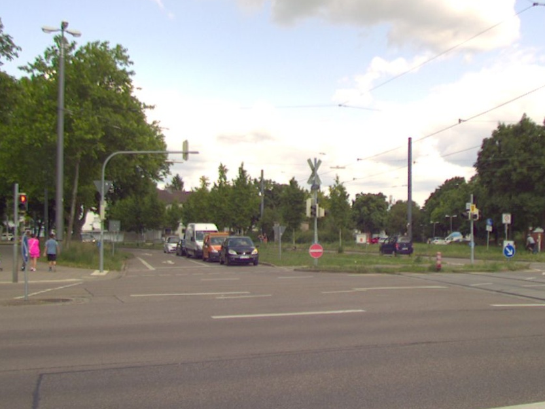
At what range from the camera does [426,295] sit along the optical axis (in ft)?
52.2

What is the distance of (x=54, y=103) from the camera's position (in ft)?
131

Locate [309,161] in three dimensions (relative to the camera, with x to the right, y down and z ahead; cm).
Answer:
(181, -202, 3183)

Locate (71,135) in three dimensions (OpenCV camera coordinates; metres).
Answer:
(-11.76, -3.93, 38.50)

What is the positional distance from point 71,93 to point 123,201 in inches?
1432

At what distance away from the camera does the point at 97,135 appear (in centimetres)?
3771

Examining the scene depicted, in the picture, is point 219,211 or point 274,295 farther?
point 219,211

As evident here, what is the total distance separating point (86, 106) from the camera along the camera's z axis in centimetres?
4394

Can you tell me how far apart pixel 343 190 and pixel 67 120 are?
85.3 feet

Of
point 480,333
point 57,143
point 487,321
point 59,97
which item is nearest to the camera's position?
point 480,333

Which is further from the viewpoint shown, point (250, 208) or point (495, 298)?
point (250, 208)

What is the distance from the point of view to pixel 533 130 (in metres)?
56.7

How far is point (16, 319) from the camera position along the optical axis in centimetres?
1153

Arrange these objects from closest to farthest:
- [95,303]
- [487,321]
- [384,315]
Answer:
[487,321], [384,315], [95,303]

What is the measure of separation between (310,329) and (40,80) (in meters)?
33.9

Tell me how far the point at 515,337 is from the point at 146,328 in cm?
543

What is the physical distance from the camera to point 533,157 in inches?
2190

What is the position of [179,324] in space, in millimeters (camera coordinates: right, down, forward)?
(-1515, 1915, 10633)

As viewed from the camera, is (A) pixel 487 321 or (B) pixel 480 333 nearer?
(B) pixel 480 333

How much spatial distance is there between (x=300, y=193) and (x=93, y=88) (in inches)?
1196

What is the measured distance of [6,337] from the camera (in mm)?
9515

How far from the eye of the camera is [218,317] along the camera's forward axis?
11782 millimetres

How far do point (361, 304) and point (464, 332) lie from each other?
4331 mm
